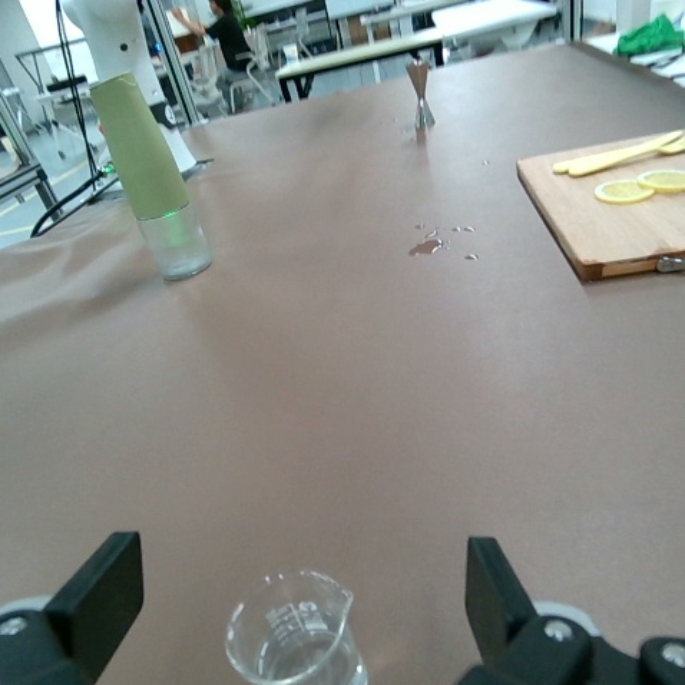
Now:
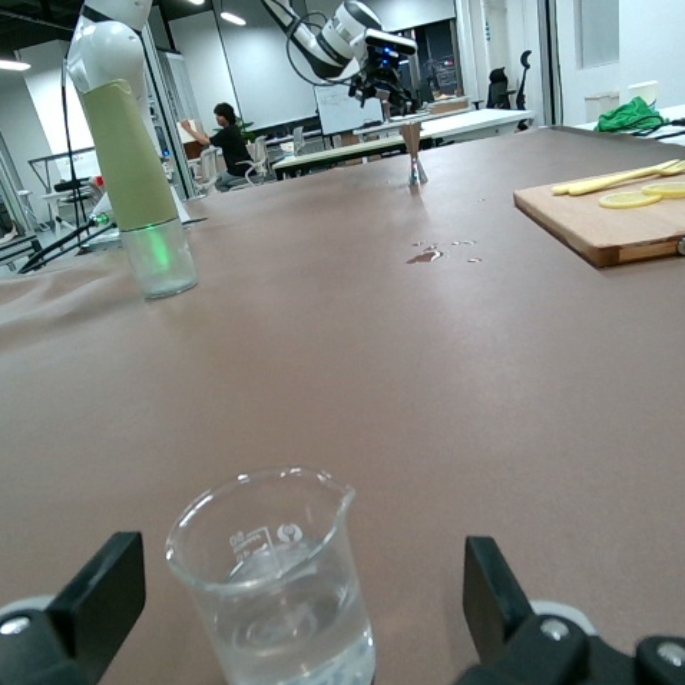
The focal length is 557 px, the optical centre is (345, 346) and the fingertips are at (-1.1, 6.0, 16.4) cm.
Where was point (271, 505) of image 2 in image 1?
[293, 595]
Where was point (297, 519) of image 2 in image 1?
[313, 600]
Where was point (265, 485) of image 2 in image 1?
[288, 581]
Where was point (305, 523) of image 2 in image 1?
[319, 604]
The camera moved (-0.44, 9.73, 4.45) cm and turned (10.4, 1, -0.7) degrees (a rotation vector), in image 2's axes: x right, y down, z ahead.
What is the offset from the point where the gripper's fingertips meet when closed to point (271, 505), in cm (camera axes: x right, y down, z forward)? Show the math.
In image 1: (293, 595)
Lens distortion: small
Corrected for the turn = (293, 595) rotated by (-10.4, -1, 0.7) degrees = (273, 728)
Shift in y = 728 - 505 = 223 px
Pixels from centre = 728 - 346 = 382 px
Depth = (focal length × move down - pixels from centre × move ahead) / shift = (557 × 9.73 - 382 × 4.45) / 223 = (5419.61 - 1699.9) / 223 = 3719.71 / 223 = 16.7 cm
Right of the camera = (x - centre x) × depth / focal length = (271 - 345) × 16.7 / 557 = -2.2 cm
Down from the camera = (y - centre y) × depth / focal length = (505 - 346) × 16.7 / 557 = 4.8 cm
Offset = (right, down, depth) - fingertips = (-2.2, 4.8, 16.7) - (-1.1, 6.0, 16.4) = (-1.1, -1.2, 0.3) cm
Would closing now pinch that exact spot? maybe
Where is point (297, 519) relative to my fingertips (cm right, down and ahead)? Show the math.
In image 1: (313, 600)
Lens distortion: small
Corrected for the turn = (313, 600) rotated by (-10.4, -1, 0.7) degrees = (295, 735)
Shift in y = 735 - 519 = 216 px
Pixels from centre = 735 - 346 = 389 px
Depth = (focal length × move down - pixels from centre × move ahead) / shift = (557 × 9.73 - 389 × 4.45) / 216 = (5419.61 - 1731.05) / 216 = 3688.56 / 216 = 17.1 cm
Right of the camera = (x - centre x) × depth / focal length = (297 - 345) × 17.1 / 557 = -1.5 cm
Down from the camera = (y - centre y) × depth / focal length = (519 - 346) × 17.1 / 557 = 5.3 cm
Offset = (right, down, depth) - fingertips = (-1.5, 5.3, 17.1) - (-1.1, 6.0, 16.4) = (-0.4, -0.7, 0.7) cm
Would closing now pinch that exact spot? maybe
